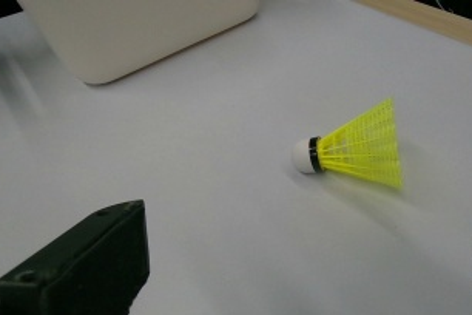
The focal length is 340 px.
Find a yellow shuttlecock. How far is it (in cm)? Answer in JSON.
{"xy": [355, 152], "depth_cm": 23.3}
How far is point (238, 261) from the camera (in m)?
0.219
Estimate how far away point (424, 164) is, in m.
0.257
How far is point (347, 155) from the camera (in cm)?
23.7
